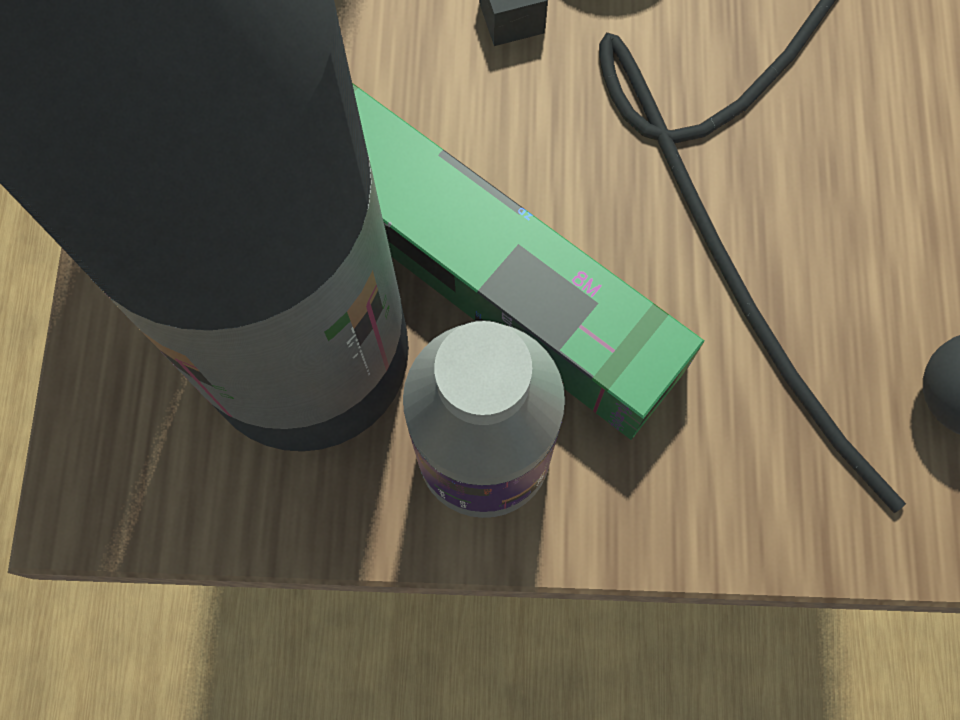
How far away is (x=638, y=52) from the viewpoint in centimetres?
49.7

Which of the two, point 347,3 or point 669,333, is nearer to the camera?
point 669,333

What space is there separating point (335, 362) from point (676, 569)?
16.8cm

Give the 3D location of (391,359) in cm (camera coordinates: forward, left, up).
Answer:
(41.0, 3.4, 0.0)

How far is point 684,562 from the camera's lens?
42.7 centimetres

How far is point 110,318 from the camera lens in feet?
1.506

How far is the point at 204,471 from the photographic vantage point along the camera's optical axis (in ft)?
1.440

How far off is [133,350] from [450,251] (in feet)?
0.474

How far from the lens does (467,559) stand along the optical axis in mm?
428

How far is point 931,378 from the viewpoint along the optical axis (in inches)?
16.63

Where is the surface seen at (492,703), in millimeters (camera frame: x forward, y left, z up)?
(1266, -15, -408)

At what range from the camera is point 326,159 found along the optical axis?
251 millimetres

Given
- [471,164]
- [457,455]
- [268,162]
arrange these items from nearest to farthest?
[268,162]
[457,455]
[471,164]

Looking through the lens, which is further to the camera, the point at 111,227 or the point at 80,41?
the point at 111,227

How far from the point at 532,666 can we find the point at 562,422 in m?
0.902

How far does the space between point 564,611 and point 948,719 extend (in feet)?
1.531

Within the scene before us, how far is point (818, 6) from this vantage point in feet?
1.629
